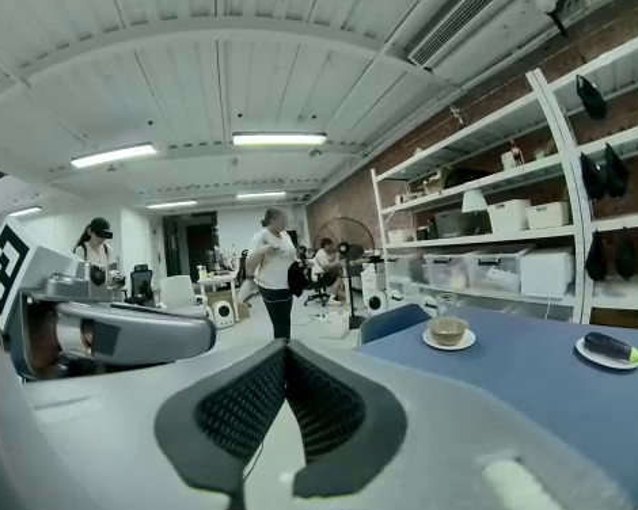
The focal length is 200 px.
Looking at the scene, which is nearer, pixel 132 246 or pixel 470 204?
pixel 470 204

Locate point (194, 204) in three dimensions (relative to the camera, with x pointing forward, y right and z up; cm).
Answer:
(407.3, -282.8, 115.9)

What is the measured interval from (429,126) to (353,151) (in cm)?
147.0

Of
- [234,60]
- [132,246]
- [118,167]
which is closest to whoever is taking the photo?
[234,60]

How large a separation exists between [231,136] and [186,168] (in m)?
1.413

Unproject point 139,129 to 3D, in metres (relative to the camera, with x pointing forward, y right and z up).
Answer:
(1.712, -2.226, 1.586)

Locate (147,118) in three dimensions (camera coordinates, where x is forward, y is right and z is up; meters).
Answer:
(1.598, -1.974, 1.609)

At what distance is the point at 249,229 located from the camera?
15.001 ft

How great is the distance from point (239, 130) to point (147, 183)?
8.844 feet

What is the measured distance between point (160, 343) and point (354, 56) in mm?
2404

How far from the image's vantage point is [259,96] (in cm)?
185.0

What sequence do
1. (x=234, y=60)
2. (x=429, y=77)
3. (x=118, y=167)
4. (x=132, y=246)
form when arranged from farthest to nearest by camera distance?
(x=132, y=246) > (x=118, y=167) > (x=429, y=77) > (x=234, y=60)

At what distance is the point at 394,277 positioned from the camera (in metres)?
2.370

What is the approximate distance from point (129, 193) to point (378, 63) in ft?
16.948

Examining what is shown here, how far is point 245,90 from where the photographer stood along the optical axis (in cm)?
169.1

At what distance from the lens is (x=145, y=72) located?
1026 millimetres

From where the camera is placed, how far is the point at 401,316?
77.3 cm

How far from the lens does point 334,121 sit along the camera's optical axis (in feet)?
8.567

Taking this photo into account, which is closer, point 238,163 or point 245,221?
point 238,163

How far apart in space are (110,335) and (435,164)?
2.679 meters

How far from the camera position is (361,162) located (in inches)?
134.93

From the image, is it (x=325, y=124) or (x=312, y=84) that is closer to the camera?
(x=312, y=84)

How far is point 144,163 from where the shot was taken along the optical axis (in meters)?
2.283
